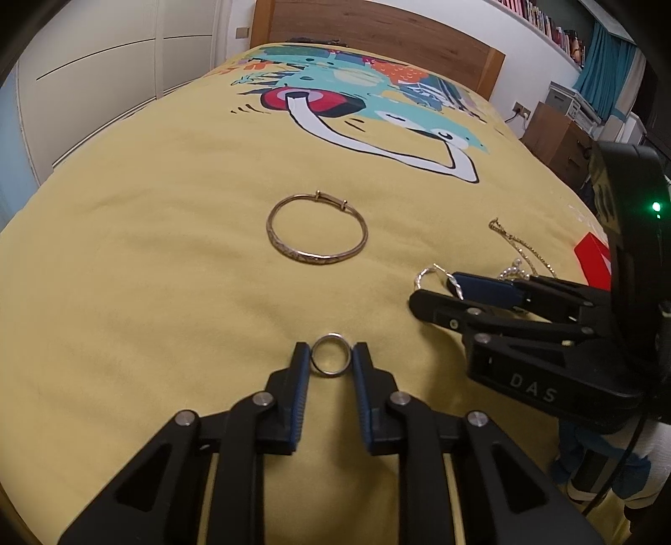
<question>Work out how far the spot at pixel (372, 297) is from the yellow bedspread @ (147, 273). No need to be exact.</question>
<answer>~6 inches</answer>
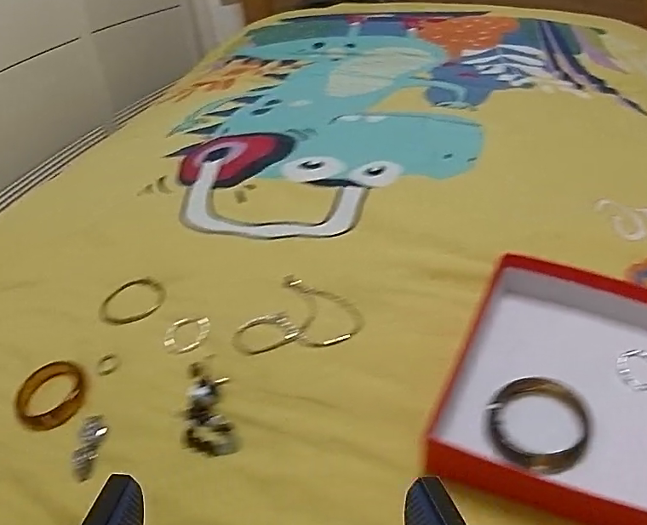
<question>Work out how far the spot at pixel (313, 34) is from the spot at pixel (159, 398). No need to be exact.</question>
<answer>~52 inches</answer>
